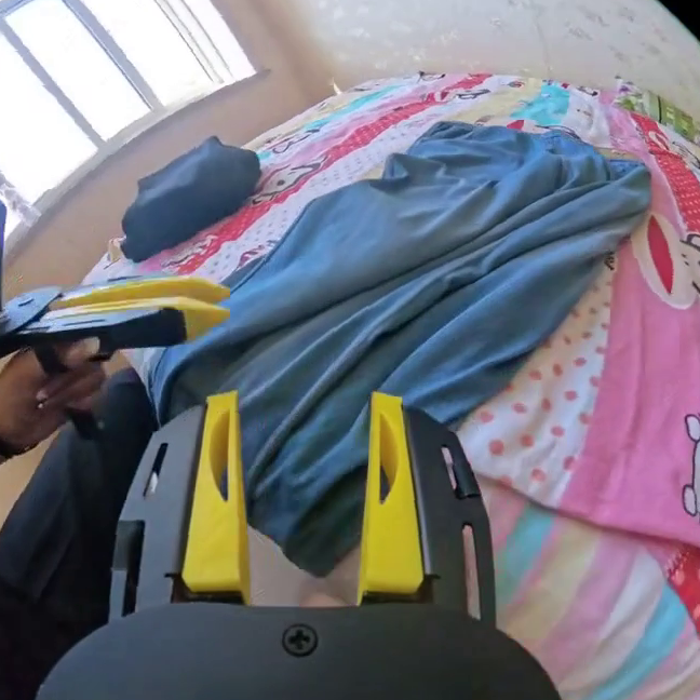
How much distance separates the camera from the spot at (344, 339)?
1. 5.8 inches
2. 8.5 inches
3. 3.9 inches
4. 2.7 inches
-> 2. 8.5 inches
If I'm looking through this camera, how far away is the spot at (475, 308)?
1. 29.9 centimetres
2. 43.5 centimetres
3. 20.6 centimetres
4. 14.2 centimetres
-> 3. 20.6 centimetres
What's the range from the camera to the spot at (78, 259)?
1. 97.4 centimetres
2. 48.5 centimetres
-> 1. 97.4 centimetres
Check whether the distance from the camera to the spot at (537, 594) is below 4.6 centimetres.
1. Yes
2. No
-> 2. No
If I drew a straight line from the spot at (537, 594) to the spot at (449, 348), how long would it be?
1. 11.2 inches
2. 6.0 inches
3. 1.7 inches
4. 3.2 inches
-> 2. 6.0 inches
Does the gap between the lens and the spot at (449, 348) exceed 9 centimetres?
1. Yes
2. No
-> 1. Yes
